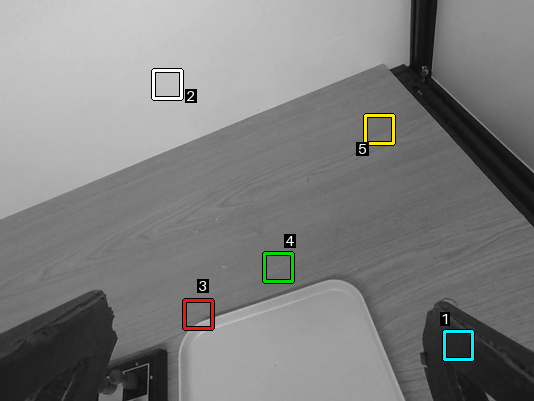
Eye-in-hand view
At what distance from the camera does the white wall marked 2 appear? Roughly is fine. 55 cm.
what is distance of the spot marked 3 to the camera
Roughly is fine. 41 cm.
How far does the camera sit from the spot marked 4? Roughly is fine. 42 cm.
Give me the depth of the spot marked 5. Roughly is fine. 51 cm.
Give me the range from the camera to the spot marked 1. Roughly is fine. 7 cm.
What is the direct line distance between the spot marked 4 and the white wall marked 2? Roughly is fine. 36 cm.
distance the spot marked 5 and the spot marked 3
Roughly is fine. 38 cm.
